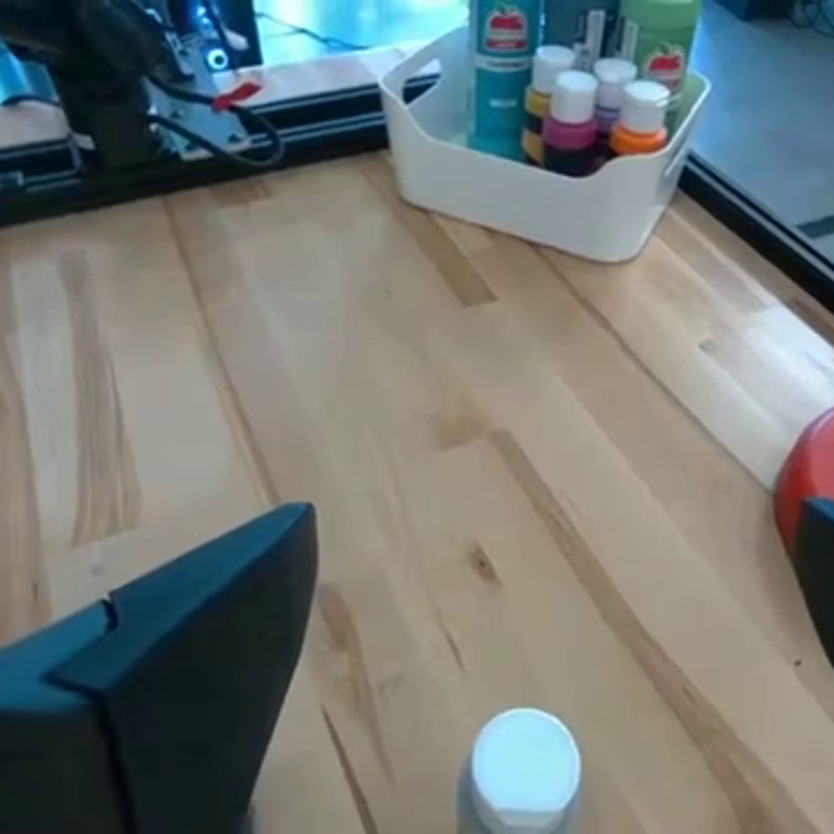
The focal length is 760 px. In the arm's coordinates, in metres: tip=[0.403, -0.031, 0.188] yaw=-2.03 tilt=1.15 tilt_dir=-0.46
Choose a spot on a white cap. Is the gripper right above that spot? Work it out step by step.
White cap: pixel (524, 754)
Spot straight below the gripper: (553, 783)
Offset right in the image ≈ -0.007 m
Offset up in the image ≈ 0.007 m
Image right, in the arm's axes = (cos(yaw), sin(yaw)) = (cos(-2.03), sin(-2.03)) = (-0.443, -0.896)
Image up, in the arm's axes = (-sin(yaw), cos(yaw)) = (0.896, -0.443)
Move = offset right × image right + offset up × image up = -0.007 × (-0.443, -0.896) + 0.007 × (0.896, -0.443) = (0.009, 0.003) m
New position = tip + move = (0.403, -0.031) + (0.009, 0.003) = (0.412, -0.028) m
Distance to move = √(0.009² + 0.003²) = 0.009 m
Lined up (within 0.02 m)? 0.009 < 0.02, so yes
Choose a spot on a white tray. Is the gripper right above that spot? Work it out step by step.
White tray: pixel (587, 216)
Spot straight below the gripper: (553, 783)
Offset right in the image ≈ 0.039 m
Offset up in the image ≈ 0.353 m
Image right, in the arm's axes = (cos(yaw), sin(yaw)) = (cos(-2.03), sin(-2.03)) = (-0.443, -0.896)
Image up, in the arm's axes = (-sin(yaw), cos(yaw)) = (0.896, -0.443)
Move = offset right × image right + offset up × image up = 0.039 × (-0.443, -0.896) + 0.353 × (0.896, -0.443) = (0.299, -0.191) m
New position = tip + move = (0.403, -0.031) + (0.299, -0.191) = (0.702, -0.222) m
Distance to move = √(0.299² + (-0.191)²) = 0.355 m
Lined up (within 0.02 m)? 0.355 ≥ 0.02, so no
